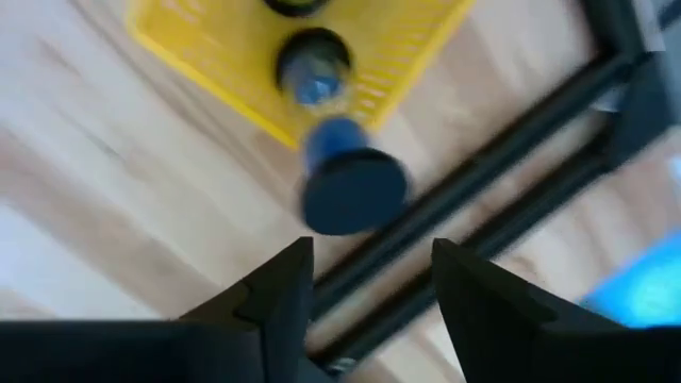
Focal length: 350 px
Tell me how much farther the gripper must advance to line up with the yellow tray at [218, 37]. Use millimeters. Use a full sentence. The fingertips would draw level with the yellow tray at [218, 37] after a forward move of 116 mm.
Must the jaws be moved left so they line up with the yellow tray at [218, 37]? yes
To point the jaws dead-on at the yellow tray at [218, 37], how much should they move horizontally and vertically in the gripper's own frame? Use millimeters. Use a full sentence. It's 80 mm left and 70 mm up in the gripper's frame.
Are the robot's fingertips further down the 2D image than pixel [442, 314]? No.
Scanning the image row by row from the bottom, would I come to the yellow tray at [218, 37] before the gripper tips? No.
